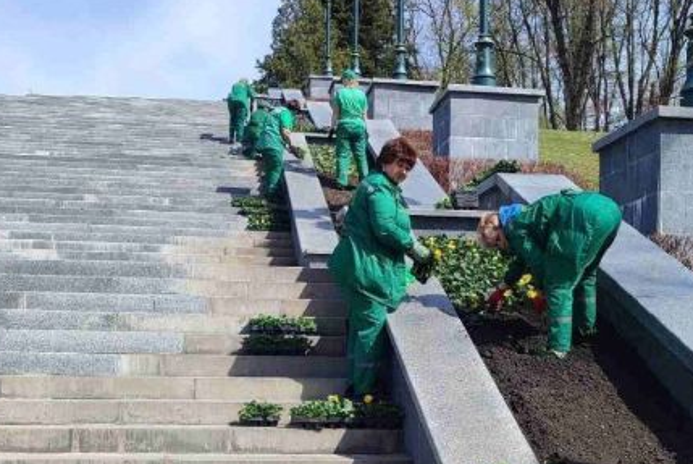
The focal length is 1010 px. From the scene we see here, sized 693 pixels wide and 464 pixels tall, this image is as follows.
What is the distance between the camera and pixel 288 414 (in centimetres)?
673

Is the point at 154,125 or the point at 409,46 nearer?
the point at 154,125

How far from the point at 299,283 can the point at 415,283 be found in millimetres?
1658

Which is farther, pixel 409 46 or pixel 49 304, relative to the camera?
pixel 409 46

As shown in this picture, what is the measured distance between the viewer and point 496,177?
10241 mm

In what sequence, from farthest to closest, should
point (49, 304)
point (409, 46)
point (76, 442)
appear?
point (409, 46), point (49, 304), point (76, 442)

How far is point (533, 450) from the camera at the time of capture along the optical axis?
18.8ft

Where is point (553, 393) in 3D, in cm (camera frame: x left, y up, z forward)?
(-132, -103, 641)

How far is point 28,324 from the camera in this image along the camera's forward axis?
796cm

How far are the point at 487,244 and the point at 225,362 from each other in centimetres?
212

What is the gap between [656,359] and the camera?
663 centimetres

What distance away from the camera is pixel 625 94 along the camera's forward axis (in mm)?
47405

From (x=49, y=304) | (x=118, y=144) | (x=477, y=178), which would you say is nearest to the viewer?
(x=49, y=304)

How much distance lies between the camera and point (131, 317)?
317 inches

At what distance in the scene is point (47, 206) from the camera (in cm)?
1225

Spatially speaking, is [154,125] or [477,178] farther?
[154,125]

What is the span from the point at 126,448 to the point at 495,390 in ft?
7.55

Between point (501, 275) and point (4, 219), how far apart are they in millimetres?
5959

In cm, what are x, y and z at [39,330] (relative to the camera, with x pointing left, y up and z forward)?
(229, -73, 769)

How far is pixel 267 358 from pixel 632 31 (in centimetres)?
4161

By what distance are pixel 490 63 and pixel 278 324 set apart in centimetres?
978

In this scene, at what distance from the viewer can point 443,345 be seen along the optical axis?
662 cm

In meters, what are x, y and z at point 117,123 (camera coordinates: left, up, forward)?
(4.62, 2.19, 20.63)
